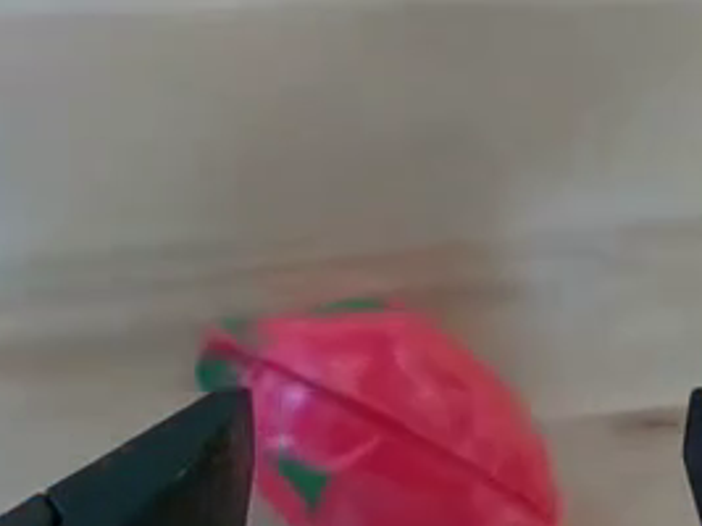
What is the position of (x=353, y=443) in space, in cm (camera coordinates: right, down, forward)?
(0.1, 3.1, 14.7)

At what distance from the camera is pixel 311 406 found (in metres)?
0.149

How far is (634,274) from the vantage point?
194 millimetres

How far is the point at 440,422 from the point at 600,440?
6.6 cm

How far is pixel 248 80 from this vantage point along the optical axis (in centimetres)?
18.0

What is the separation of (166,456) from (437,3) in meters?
0.128

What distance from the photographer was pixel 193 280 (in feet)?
0.603

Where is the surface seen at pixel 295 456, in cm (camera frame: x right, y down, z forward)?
(-0.9, 3.4, 14.9)

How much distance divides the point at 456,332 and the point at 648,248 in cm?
4.9

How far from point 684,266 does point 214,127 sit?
0.365 ft

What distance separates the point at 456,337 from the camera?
7.51 inches

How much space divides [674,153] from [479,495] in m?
0.093

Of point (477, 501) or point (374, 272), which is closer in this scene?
point (477, 501)

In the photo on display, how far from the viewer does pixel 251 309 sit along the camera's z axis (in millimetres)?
186

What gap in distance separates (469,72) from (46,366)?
11.0 centimetres

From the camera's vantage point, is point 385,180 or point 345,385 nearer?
point 345,385

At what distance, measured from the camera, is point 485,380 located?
0.163 metres

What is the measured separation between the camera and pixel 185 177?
0.594 ft

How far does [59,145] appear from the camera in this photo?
17.8cm

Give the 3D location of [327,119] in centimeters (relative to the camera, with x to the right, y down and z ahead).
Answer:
(-0.5, -3.0, 18.2)

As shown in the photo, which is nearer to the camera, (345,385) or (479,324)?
(345,385)
